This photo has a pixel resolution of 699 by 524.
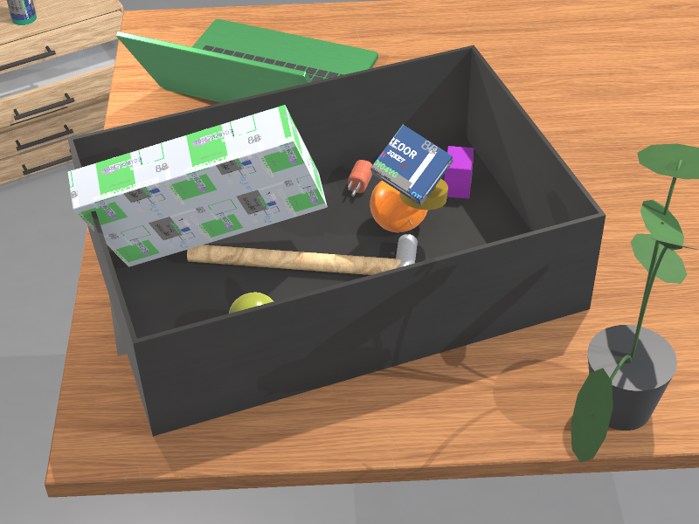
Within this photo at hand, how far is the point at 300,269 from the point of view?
1688mm

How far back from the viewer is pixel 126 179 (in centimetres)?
152.8

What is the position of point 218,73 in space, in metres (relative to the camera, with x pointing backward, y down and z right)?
(-1.851, -0.286, -0.198)

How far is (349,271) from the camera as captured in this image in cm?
167.6

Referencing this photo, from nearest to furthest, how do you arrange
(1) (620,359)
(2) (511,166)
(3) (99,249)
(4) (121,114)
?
(1) (620,359) < (3) (99,249) < (2) (511,166) < (4) (121,114)

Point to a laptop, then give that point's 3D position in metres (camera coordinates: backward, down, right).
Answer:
[240, 72], at (-1.816, -0.281, -0.162)

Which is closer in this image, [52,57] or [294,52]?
[294,52]

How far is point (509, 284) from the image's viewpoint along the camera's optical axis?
1.543m

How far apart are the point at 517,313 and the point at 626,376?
0.203 metres

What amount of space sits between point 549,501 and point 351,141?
3.260ft

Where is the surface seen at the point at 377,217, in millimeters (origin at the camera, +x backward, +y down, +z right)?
(-1713, -62, 40)

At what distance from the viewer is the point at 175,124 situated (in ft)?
5.546

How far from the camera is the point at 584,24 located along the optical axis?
212.5 centimetres

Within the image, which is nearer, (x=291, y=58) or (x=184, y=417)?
(x=184, y=417)

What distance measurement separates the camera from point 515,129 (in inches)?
67.27

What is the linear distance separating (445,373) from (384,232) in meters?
0.273

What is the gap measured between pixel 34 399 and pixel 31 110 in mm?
722

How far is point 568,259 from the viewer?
61.08 inches

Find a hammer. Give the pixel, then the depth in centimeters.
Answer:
(306,258), 167.9 centimeters
